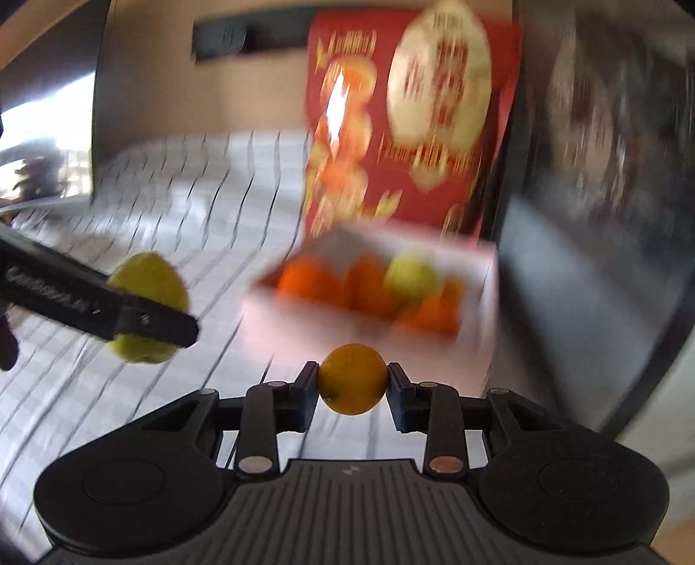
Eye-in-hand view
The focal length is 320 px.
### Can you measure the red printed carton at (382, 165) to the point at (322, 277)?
Looks like 17.3cm.

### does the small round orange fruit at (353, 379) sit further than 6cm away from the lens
Yes.

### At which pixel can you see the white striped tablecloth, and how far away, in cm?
(183, 209), 46.3cm

